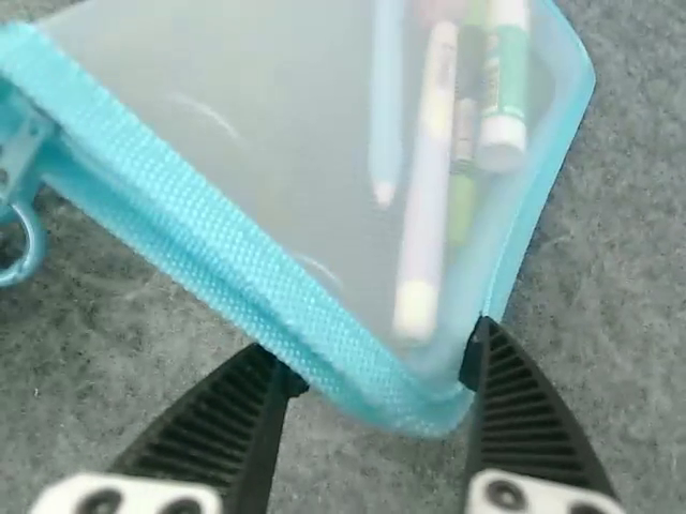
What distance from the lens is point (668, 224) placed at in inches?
8.96

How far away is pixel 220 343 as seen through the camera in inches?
7.46

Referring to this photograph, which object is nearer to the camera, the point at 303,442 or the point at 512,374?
the point at 512,374

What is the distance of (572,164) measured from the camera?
0.226 m

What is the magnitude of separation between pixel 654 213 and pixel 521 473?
0.634 ft

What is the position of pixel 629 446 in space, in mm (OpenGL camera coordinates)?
(119, -81, -207)

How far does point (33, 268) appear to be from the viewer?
18.4cm

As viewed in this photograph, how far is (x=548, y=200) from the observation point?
221 mm

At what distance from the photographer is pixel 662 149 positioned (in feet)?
0.767

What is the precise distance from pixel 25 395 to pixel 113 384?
31mm

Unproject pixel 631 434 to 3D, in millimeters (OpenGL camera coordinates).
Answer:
(120, -76, -208)

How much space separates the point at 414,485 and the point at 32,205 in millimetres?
185

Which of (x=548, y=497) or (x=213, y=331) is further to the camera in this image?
(x=213, y=331)

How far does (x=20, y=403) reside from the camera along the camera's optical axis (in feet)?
0.578

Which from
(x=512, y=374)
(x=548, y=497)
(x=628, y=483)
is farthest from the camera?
(x=628, y=483)

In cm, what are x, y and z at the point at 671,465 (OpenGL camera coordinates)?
(13.8, -9.0, -20.9)

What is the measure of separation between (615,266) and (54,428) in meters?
0.240

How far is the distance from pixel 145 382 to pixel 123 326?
0.023 metres

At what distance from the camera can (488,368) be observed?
4.29 inches

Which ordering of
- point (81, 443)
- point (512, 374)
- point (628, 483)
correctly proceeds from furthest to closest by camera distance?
point (628, 483), point (81, 443), point (512, 374)

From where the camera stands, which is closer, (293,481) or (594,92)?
(293,481)

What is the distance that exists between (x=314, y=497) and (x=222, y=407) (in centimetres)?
10.9

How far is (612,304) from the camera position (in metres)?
0.217
